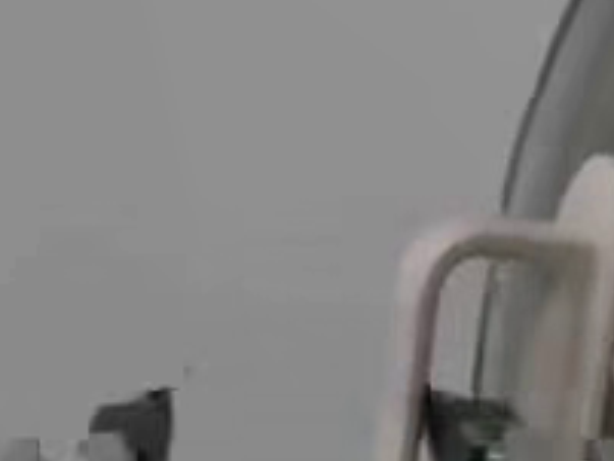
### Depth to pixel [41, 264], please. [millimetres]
Close to 507mm.

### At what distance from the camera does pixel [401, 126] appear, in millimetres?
Its depth is about 523mm.

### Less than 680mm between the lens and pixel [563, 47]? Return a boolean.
True

